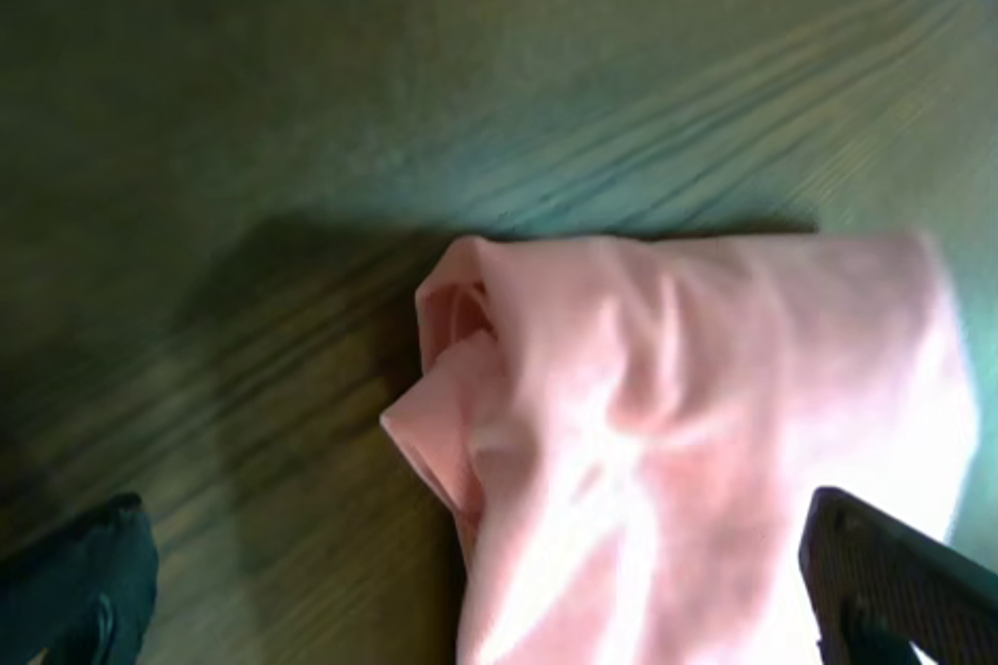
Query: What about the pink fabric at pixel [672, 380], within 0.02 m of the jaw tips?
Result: no
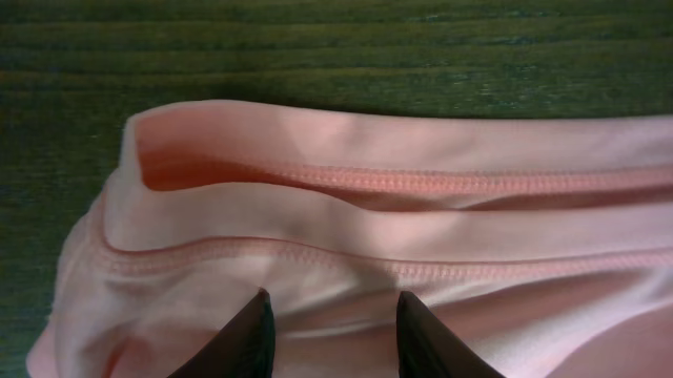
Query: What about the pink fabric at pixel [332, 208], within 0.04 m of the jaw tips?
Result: yes
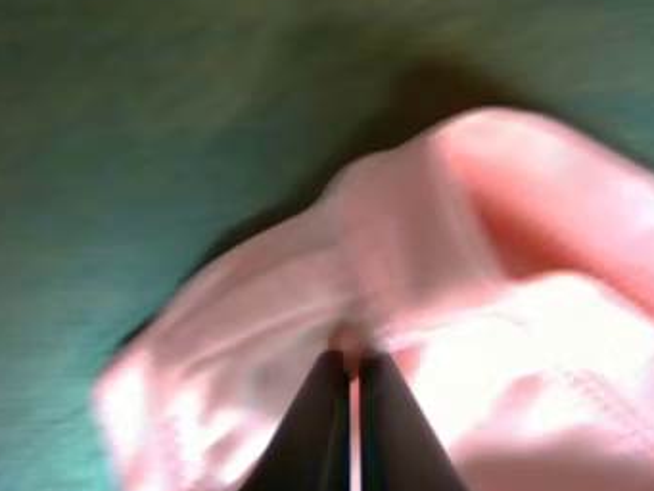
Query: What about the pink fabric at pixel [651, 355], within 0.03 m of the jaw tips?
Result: no
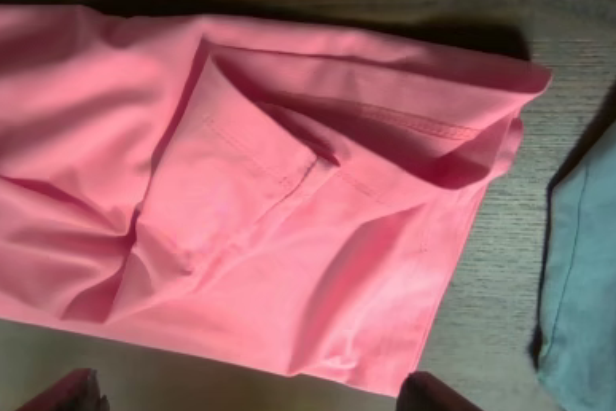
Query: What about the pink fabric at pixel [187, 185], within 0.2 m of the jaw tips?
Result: yes
